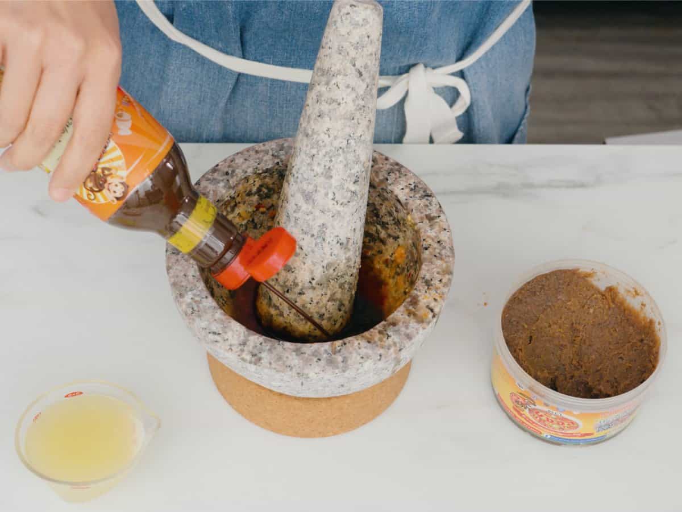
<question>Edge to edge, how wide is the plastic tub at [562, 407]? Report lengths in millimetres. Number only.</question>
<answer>105</answer>
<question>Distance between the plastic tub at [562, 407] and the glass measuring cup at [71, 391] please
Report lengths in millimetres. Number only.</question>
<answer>285</answer>
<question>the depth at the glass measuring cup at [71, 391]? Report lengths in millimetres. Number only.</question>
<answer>635</answer>
